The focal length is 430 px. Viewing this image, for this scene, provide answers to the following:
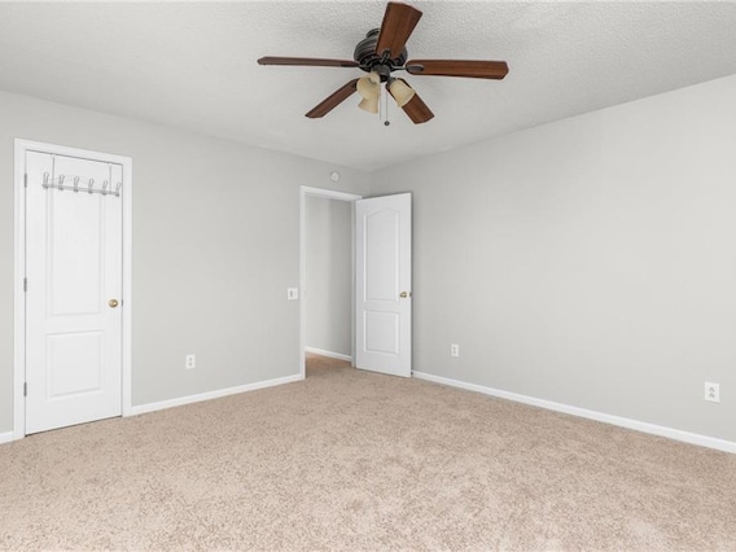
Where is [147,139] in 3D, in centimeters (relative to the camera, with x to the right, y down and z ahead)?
(-184, -114, 355)

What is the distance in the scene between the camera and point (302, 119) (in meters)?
3.50

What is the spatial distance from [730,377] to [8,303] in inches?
191

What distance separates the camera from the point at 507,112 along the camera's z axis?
3.36 meters

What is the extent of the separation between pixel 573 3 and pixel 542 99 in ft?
3.71

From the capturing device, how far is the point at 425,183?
466 cm

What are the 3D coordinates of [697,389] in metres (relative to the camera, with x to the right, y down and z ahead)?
(2.21, 0.76, 2.91)

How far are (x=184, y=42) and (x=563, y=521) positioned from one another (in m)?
3.09

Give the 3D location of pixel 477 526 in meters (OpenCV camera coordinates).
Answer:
(0.50, 1.14, 1.95)

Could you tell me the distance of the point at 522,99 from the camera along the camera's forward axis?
3.11 m

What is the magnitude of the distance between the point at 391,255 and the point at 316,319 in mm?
1892

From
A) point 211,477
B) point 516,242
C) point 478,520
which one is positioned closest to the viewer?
point 478,520

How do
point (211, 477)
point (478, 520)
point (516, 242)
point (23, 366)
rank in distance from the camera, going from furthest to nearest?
point (516, 242) > point (23, 366) > point (211, 477) > point (478, 520)

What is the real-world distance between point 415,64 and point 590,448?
257 cm

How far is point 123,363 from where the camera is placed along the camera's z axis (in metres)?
3.44

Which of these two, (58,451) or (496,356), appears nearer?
(58,451)

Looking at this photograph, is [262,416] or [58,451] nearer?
[58,451]

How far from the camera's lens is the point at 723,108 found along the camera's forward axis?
2799 millimetres

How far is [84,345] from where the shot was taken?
328cm

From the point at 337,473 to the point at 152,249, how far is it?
2402mm

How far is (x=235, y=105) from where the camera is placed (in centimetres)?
320

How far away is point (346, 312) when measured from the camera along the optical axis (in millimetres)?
5688

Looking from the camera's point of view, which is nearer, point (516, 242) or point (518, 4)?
point (518, 4)
